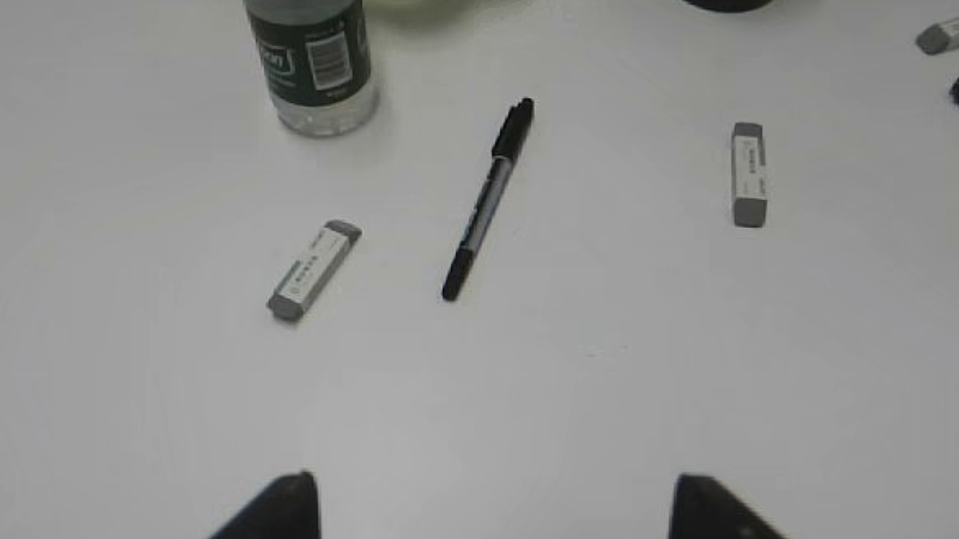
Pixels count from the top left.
**Which direction, right or left, should a viewer glance to move from the pen seen at (518,120) over to the small grey-and-white block eraser seen at (748,136) in this picture?**
right

**Suppose the camera were aimed squarely at the pen seen at (518,120). Which way, right or left, should it pan to center the small grey-and-white block eraser seen at (748,136)?**
right

